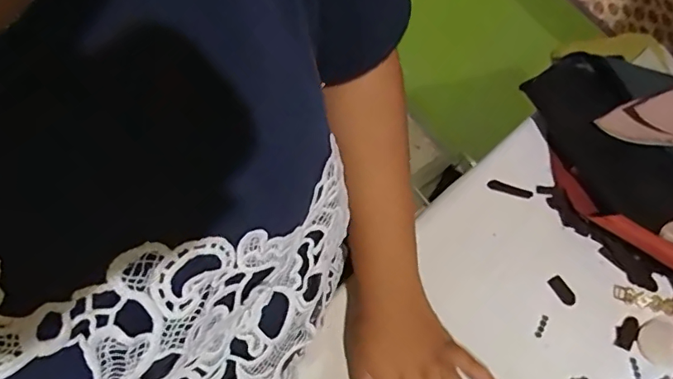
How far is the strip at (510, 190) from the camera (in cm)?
49.7
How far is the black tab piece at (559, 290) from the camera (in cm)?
46.2
